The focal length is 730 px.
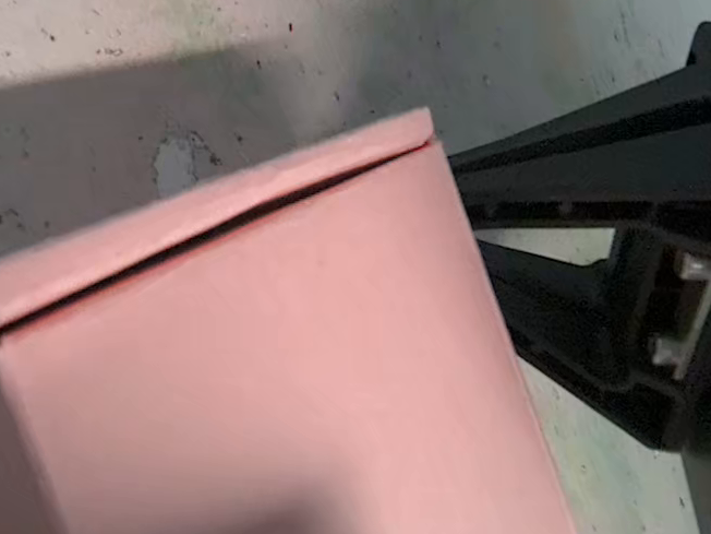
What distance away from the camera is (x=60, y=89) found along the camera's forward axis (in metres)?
0.130

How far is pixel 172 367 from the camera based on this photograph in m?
0.092

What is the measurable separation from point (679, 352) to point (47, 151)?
129 millimetres

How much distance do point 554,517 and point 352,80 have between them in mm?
111

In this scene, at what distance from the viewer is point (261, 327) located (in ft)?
0.341

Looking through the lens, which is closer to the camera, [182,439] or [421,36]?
[182,439]

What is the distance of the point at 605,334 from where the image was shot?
0.180 metres

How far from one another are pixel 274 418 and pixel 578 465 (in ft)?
0.601

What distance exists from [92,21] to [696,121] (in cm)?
12.7

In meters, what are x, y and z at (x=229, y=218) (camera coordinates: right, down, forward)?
(-0.019, -0.006, 0.105)

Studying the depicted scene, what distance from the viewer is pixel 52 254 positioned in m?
0.081

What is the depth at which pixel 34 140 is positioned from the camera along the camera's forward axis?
0.409 feet

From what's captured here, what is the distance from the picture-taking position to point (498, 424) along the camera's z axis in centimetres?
14.4

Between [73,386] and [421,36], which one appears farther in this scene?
[421,36]

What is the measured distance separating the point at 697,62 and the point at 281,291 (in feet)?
0.402

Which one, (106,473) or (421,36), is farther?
(421,36)

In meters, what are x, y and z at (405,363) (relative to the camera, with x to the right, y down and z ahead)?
(0.007, 0.015, 0.127)

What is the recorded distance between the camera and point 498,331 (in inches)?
5.82

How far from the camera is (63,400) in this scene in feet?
0.263

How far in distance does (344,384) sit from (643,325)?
8.0 cm

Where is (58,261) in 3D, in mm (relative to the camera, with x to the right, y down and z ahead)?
(-35, 0, 81)
